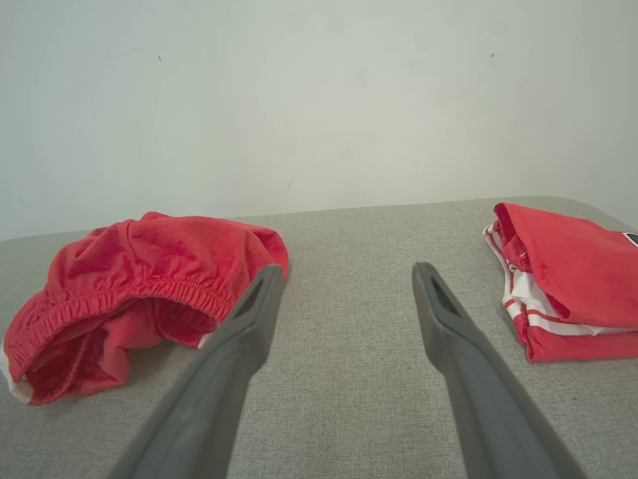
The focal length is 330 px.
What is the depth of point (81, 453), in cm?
19.8
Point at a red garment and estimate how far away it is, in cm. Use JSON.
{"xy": [149, 280], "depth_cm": 21.8}
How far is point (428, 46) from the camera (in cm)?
54.7
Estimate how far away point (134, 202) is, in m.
0.679
